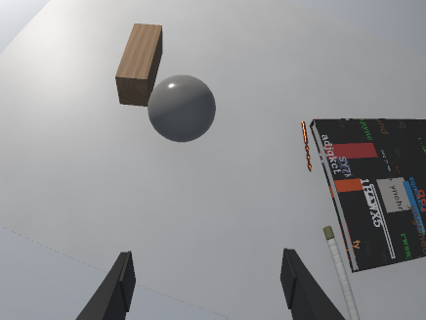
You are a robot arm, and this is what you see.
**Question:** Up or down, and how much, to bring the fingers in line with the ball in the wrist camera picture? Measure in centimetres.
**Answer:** 4.2 cm up

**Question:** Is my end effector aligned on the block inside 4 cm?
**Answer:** No

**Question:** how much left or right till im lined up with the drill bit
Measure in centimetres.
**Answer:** 9.3 cm right

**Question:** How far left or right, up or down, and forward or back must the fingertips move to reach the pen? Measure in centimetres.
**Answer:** 11.0 cm right, 7.6 cm down, 7.5 cm forward

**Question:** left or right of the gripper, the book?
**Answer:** Right

